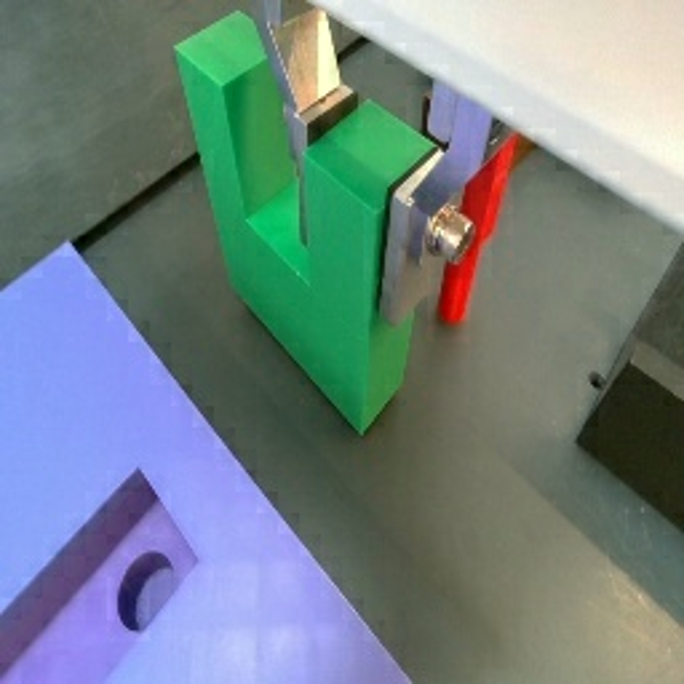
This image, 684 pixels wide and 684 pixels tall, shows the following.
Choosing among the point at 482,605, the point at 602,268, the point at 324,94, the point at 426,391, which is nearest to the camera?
the point at 324,94

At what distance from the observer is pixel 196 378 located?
0.715 ft

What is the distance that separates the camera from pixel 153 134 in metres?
0.284

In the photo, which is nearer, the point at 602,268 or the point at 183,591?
the point at 183,591

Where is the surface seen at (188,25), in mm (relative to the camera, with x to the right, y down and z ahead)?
(-103, -171, 295)

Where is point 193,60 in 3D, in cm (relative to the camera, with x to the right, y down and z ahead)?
(-5.4, -8.3, 16.0)

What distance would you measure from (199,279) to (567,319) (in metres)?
0.210

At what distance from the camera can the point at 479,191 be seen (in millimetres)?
172

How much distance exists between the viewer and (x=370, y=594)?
166 mm

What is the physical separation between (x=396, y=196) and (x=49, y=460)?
13.0 cm

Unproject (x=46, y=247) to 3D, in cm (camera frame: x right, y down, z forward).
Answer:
(-17.5, -4.5, 25.3)

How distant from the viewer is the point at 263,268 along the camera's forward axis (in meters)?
0.200

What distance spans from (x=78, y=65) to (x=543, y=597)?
332 millimetres

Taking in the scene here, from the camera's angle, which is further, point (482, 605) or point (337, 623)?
point (482, 605)

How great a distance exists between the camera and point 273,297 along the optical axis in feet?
0.676

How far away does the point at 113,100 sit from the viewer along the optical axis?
0.887ft

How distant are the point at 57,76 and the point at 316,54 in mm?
210

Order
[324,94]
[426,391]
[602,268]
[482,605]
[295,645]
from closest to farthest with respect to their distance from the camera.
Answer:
[295,645] → [324,94] → [482,605] → [426,391] → [602,268]

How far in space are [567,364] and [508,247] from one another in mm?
67

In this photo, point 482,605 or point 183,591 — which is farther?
point 482,605

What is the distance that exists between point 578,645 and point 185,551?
146 millimetres

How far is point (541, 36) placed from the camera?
6.5 cm

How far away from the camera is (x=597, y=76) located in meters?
0.061
